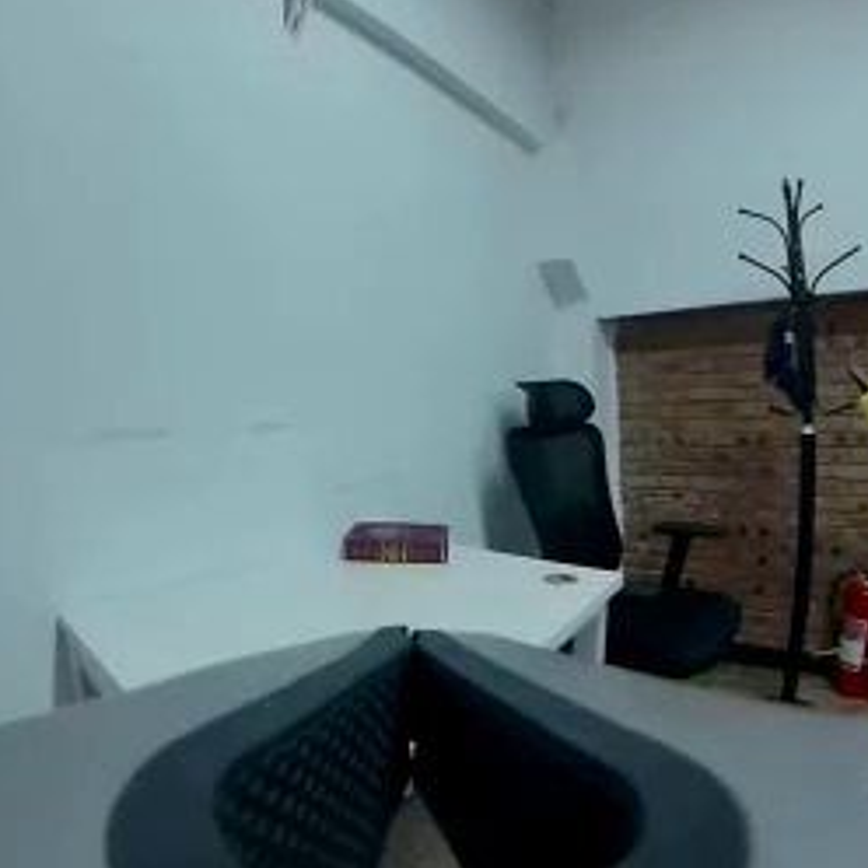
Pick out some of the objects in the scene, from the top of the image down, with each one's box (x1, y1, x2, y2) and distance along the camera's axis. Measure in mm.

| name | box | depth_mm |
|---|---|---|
| black coat rack | [738, 178, 861, 704] | 1463 |
| black office chair | [508, 382, 742, 679] | 1710 |
| dark red box | [343, 522, 448, 564] | 1103 |

